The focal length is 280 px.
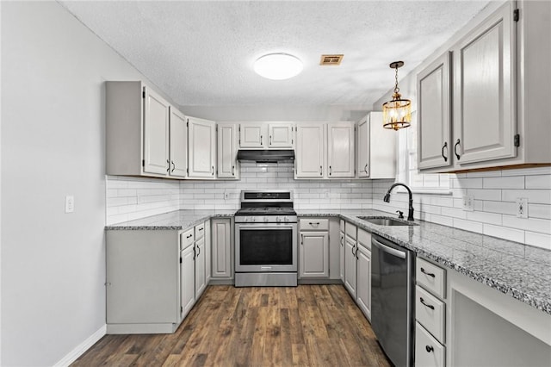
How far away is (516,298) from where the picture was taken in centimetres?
100

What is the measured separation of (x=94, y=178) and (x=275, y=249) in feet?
7.15

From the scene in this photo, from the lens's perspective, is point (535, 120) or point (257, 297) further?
point (257, 297)

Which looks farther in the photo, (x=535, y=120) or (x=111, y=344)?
(x=111, y=344)

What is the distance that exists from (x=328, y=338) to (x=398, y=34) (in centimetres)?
260

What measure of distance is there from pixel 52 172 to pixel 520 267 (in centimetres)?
271

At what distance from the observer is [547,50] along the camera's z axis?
1.28 metres

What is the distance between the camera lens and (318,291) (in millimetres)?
3504

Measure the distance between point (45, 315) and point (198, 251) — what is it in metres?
1.45

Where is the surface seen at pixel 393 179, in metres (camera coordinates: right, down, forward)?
(1.52, -0.05, 3.61)

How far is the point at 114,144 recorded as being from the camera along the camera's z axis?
8.21 feet

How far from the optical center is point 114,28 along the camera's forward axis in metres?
2.24

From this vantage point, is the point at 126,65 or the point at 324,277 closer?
the point at 126,65

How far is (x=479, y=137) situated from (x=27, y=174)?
2.63 m

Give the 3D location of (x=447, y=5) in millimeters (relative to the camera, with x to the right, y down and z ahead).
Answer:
(1181, -1223, 1938)

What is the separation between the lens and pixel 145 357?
215 cm

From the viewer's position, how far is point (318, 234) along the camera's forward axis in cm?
372

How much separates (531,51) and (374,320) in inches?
80.2

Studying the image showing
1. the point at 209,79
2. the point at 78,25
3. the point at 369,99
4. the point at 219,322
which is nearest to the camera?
the point at 78,25

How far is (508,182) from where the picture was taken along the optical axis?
181 centimetres

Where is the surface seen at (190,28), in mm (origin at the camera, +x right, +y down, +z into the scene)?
(-668, -1218, 2221)

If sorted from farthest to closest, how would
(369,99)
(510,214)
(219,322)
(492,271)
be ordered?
(369,99), (219,322), (510,214), (492,271)

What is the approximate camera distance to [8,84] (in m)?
1.59
